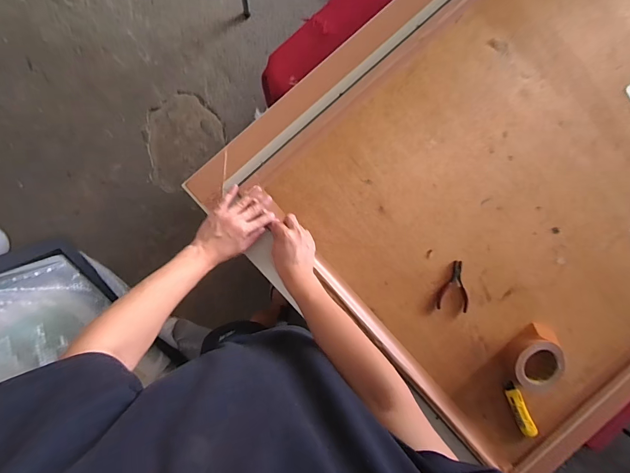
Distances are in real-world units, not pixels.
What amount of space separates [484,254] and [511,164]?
0.203 metres

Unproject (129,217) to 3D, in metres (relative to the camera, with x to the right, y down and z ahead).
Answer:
(-0.725, -0.073, 1.348)

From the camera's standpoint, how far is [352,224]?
72.1cm

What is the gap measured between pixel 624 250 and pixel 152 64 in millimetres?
1576

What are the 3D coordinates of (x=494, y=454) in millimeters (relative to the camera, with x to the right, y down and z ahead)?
(420, 511, 806)

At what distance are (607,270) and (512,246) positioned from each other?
0.832 ft

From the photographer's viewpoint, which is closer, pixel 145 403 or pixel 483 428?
pixel 145 403

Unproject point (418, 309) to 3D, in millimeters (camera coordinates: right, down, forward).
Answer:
(228, 161, 761)

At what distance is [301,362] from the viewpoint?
478 mm

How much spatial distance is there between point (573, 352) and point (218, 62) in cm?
146.9

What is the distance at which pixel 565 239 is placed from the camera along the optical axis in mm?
772

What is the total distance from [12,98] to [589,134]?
180.4 centimetres

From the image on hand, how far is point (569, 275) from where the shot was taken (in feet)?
2.579

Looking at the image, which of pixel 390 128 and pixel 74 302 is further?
pixel 74 302

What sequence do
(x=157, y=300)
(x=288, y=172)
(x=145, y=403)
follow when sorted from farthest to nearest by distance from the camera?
(x=288, y=172) > (x=157, y=300) > (x=145, y=403)

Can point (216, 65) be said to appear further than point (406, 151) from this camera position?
Yes

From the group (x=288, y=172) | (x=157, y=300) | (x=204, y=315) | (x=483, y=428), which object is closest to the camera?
(x=157, y=300)

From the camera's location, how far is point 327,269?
0.718 metres

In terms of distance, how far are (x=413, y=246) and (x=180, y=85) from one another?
43.73 inches

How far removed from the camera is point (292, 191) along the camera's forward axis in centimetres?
69.2

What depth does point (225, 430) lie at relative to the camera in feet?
1.016

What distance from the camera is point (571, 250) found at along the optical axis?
0.776m

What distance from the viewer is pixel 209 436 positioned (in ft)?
0.983
